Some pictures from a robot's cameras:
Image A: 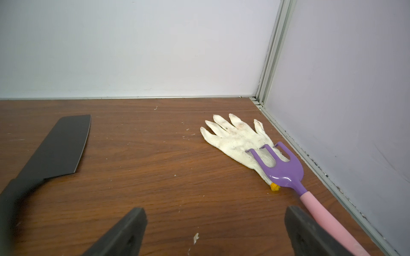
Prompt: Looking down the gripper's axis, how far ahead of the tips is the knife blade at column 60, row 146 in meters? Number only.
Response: 0.159

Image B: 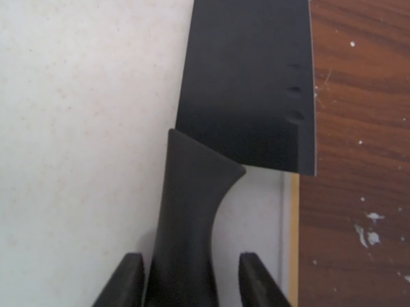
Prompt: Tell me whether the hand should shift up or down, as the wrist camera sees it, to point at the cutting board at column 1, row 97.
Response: up

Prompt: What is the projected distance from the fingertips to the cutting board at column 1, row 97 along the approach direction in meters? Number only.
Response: 0.041

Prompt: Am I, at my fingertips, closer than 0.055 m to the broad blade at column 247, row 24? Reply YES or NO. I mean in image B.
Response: NO.

